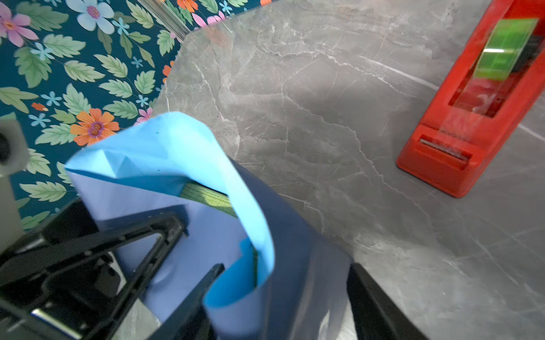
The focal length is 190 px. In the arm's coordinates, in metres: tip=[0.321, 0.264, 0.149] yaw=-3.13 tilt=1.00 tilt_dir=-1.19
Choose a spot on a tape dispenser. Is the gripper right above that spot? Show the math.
Tape dispenser: at (472, 118)
Where the gripper would land: (345, 264)
Gap right in the image ≈ 0.122 m
Gap up in the image ≈ 0.097 m
Image right, in the arm's axes = (cos(yaw), sin(yaw)) = (cos(-3.13), sin(-3.13)) = (-1.000, -0.012)
Image up, in the arm's axes = (-sin(yaw), cos(yaw)) = (0.012, -1.000)
Move = gap right · image right + gap up · image up = 0.122 · (-1.000, -0.012) + 0.097 · (0.012, -1.000) = (-0.121, -0.098) m
Target = tip + move = (0.321, 0.264) + (-0.121, -0.098) = (0.200, 0.166) m
Length of the move = √((-0.121)² + (-0.098)²) = 0.156 m
Lined up (within 0.02 m)? 0.156 ≥ 0.02, so no
